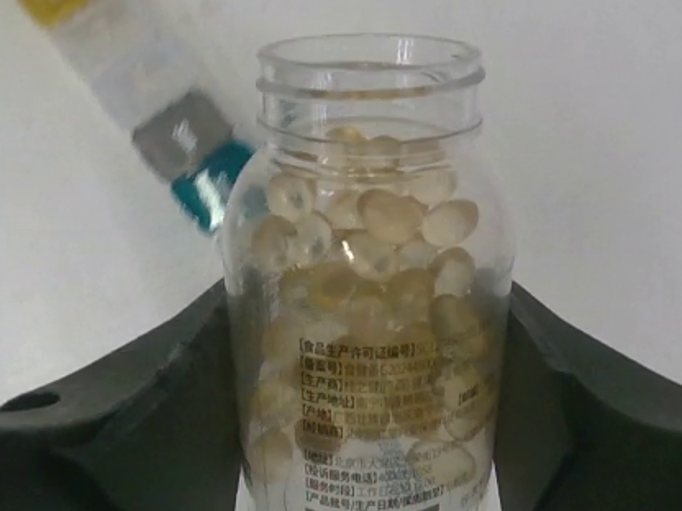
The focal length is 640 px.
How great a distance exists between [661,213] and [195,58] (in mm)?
254

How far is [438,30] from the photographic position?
0.320m

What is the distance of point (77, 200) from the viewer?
0.298m

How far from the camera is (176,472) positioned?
0.298ft

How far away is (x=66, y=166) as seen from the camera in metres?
0.298

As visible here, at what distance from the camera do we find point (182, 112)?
11.16 inches

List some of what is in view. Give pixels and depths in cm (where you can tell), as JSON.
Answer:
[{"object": "pale tan pills", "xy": [371, 243], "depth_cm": 9.3}, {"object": "round clear uncapped vial", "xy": [366, 352]}]

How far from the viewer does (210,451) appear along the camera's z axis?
0.108 metres

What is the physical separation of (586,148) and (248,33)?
7.23 inches

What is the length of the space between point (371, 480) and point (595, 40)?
0.302 meters

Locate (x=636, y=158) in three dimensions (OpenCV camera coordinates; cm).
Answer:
(15.9, -5.2, 33.0)

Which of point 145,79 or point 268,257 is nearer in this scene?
point 268,257

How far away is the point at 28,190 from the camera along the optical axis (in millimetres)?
296

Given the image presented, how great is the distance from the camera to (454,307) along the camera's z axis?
0.098m

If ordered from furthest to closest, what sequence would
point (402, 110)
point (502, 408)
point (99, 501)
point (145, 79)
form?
point (145, 79) > point (502, 408) > point (402, 110) > point (99, 501)

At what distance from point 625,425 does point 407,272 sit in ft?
0.126

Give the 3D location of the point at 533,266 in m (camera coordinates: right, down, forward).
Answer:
(0.098, 0.005, 0.322)

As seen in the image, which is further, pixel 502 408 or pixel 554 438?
pixel 502 408
